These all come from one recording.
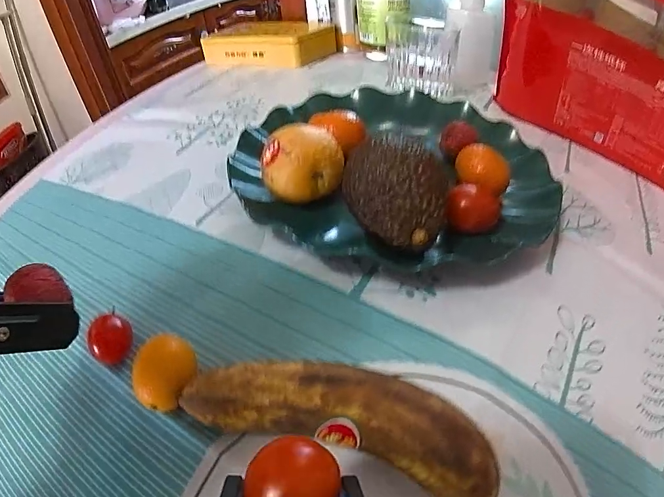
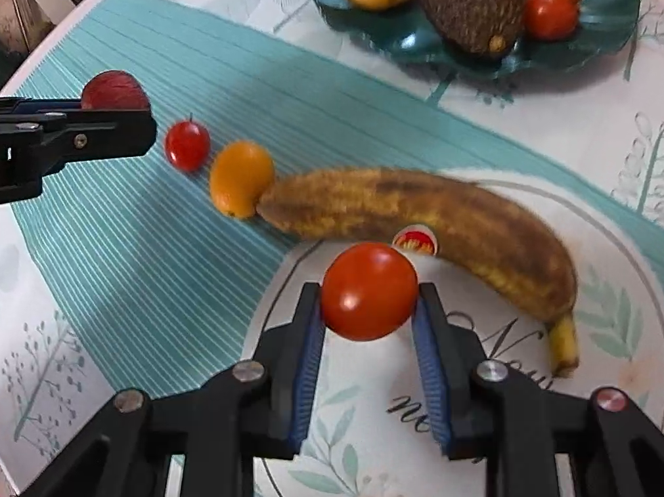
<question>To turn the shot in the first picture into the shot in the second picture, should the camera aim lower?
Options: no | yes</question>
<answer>yes</answer>
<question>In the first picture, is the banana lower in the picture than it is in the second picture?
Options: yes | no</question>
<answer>yes</answer>
